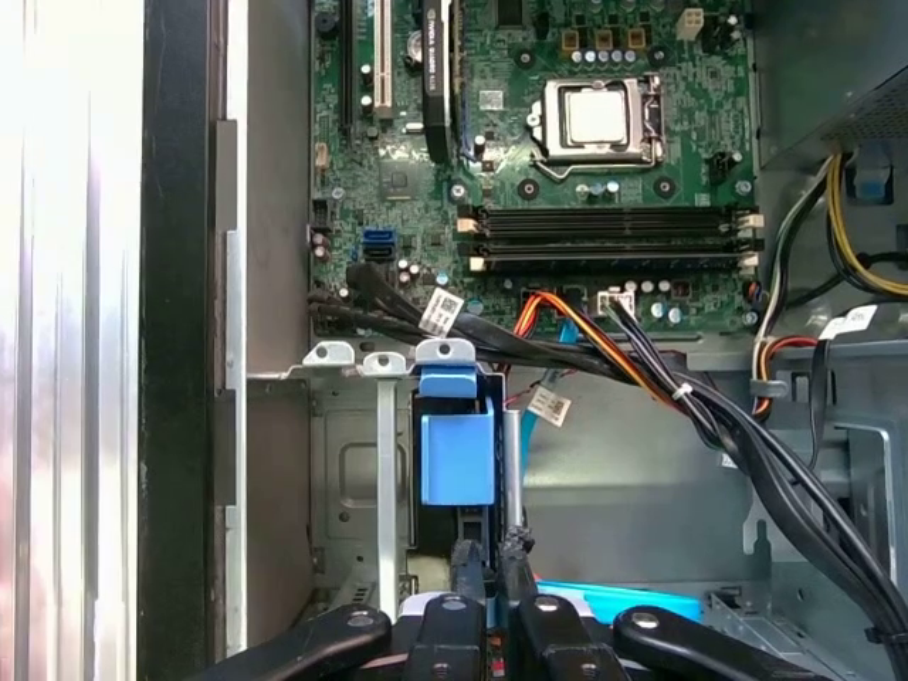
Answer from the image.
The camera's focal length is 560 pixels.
What are the coordinates, in centimetres, of the blue plastic latch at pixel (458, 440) in a camera-centered frame with axes x right, y down, z forward? (0.1, 2.7, 16.4)
